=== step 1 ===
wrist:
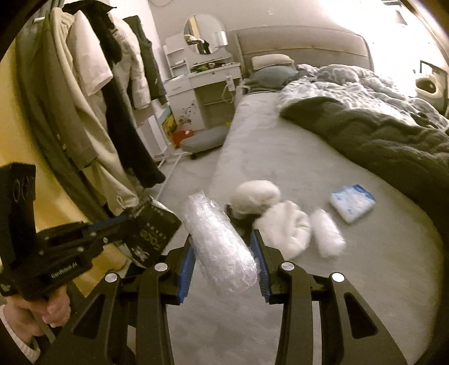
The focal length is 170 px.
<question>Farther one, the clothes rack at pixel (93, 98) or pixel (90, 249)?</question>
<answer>the clothes rack at pixel (93, 98)</answer>
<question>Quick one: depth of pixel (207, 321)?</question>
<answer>15.3 cm</answer>
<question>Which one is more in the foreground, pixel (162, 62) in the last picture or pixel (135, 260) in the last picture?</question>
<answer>pixel (135, 260) in the last picture</answer>
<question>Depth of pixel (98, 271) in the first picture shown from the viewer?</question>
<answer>61.5 cm</answer>
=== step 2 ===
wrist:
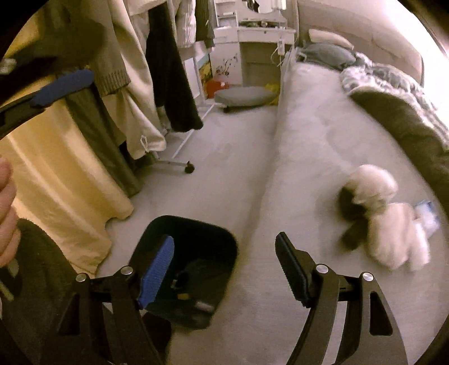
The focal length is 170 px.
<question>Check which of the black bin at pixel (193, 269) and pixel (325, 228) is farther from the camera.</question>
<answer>the black bin at pixel (193, 269)</answer>
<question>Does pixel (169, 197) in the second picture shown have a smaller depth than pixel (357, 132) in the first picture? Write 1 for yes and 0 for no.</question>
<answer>0</answer>
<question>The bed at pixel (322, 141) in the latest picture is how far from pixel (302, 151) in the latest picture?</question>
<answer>5.3 cm</answer>
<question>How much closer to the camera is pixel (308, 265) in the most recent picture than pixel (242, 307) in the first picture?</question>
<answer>8.3 cm</answer>
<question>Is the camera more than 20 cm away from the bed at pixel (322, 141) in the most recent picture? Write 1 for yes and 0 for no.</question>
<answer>1</answer>
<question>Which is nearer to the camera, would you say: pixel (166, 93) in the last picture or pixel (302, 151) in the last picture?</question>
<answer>pixel (302, 151) in the last picture</answer>
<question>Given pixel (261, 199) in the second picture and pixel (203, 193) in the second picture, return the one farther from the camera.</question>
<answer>pixel (203, 193) in the second picture</answer>
